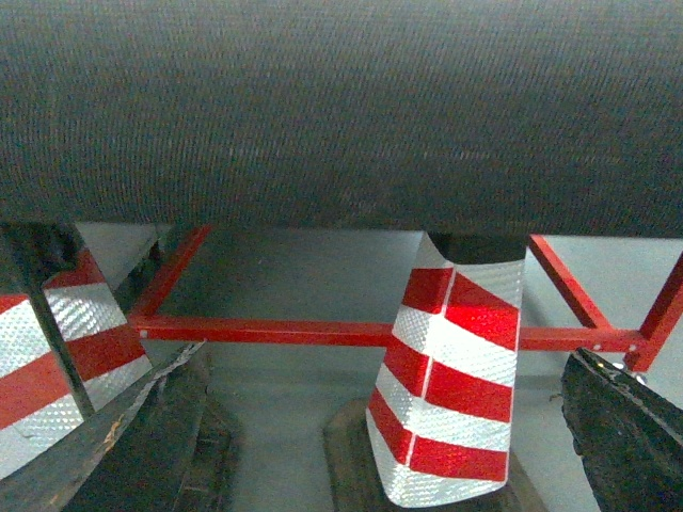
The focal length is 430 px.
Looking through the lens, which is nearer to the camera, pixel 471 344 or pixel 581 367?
pixel 581 367

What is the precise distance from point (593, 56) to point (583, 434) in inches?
3.44

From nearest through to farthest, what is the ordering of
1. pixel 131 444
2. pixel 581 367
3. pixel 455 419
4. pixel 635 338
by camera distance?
pixel 131 444
pixel 581 367
pixel 455 419
pixel 635 338

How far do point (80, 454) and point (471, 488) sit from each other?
73.7cm

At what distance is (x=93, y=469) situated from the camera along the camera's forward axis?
61 millimetres

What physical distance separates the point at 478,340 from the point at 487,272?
99 millimetres

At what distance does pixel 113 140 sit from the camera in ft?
0.357

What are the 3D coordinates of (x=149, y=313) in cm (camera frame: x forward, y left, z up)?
(102.5, 48.0, -11.2)

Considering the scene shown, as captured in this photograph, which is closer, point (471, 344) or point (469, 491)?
point (471, 344)

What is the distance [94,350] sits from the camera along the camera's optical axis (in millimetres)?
542

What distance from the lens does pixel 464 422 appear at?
2.051ft

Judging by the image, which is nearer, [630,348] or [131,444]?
[131,444]

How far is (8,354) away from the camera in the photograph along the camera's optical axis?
0.304 meters

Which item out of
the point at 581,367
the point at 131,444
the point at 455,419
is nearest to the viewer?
the point at 131,444

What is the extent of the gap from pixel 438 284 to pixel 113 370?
1.464 feet

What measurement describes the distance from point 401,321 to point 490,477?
293 millimetres

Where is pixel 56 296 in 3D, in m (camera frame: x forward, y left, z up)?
(0.486, 0.335, -0.034)

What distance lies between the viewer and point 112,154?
0.362 ft

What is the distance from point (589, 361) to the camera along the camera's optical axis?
0.096 m

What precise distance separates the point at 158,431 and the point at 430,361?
1.727ft

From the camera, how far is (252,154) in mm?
110

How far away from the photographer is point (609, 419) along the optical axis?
85 mm

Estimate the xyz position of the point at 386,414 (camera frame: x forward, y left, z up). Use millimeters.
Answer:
(708, -57, -244)
